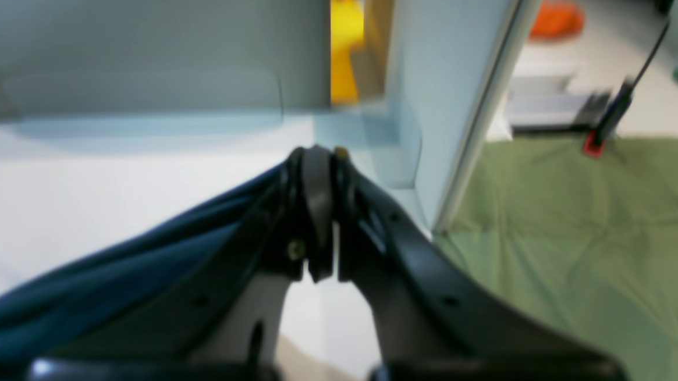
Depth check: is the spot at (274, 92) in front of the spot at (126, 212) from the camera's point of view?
no

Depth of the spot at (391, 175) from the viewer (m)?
I'd say 0.509 meters.

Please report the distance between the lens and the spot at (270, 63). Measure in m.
Maybe 0.558 meters.

